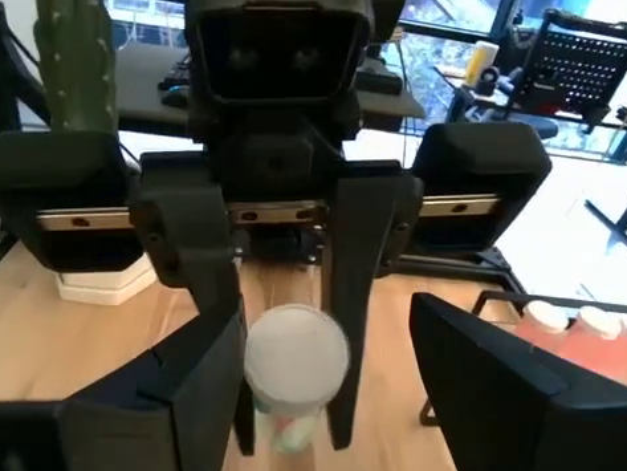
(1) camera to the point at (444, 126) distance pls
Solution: Roughly 0.154 m.
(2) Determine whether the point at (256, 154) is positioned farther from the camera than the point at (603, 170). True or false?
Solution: False.
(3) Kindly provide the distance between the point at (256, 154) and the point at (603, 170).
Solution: Roughly 4.264 m.
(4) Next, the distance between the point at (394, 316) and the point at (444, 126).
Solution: Roughly 0.468 m.
